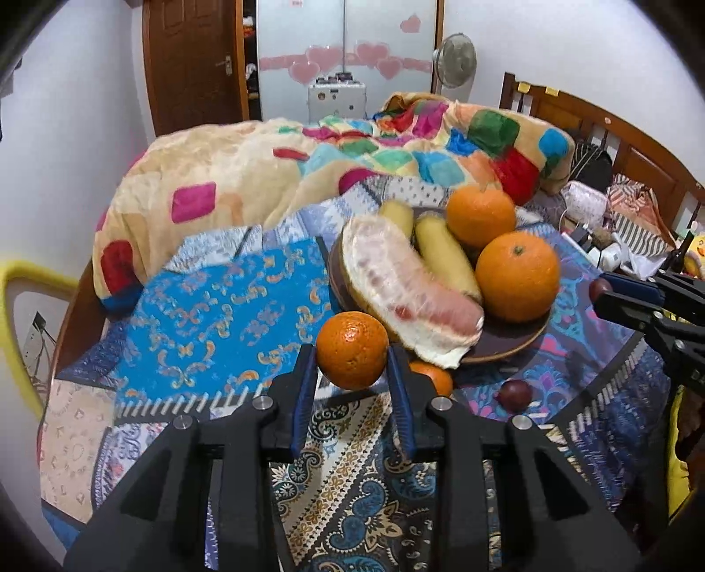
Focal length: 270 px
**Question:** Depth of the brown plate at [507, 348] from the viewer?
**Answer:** Approximately 14.9 centimeters.

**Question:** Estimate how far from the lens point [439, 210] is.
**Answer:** About 27.9 centimeters.

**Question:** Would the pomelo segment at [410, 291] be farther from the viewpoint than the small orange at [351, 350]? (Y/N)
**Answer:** Y.

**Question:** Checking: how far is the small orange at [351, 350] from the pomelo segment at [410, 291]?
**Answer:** They're about 5.9 centimeters apart.

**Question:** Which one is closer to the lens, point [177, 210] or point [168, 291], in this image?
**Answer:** Point [168, 291] is the nearer one.

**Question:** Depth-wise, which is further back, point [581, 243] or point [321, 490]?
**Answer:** Point [581, 243] is the more distant one.

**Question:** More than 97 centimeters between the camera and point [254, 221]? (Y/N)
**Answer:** N.

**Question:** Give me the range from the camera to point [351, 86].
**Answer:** Estimated at 130.7 centimeters.

